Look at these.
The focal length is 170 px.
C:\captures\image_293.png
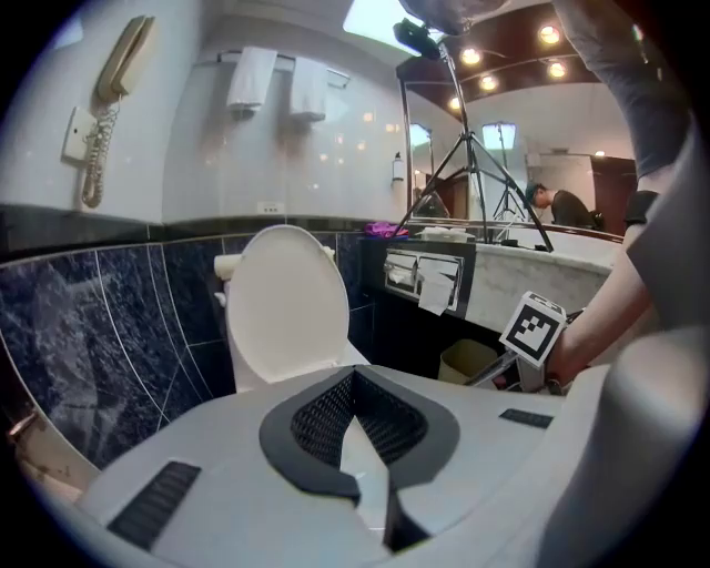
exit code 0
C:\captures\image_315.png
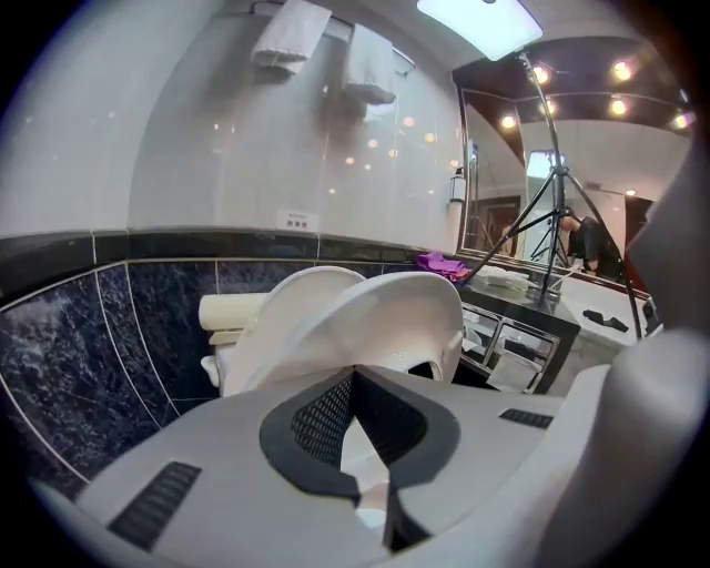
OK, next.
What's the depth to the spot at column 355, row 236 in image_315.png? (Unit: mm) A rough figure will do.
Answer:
464
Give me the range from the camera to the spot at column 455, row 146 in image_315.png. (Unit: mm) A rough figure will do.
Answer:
601
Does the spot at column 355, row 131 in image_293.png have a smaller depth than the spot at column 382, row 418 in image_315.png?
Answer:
No
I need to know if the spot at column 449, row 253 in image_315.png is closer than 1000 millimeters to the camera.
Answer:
Yes
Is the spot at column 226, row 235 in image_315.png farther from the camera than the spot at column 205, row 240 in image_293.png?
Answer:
No
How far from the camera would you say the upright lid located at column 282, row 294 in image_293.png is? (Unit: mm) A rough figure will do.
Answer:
455
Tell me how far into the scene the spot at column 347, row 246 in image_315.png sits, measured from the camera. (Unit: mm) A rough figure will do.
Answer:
456
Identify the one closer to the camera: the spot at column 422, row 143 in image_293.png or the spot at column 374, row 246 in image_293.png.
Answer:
spot at column 374, row 246 in image_293.png
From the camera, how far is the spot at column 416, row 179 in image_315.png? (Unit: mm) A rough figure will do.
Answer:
526
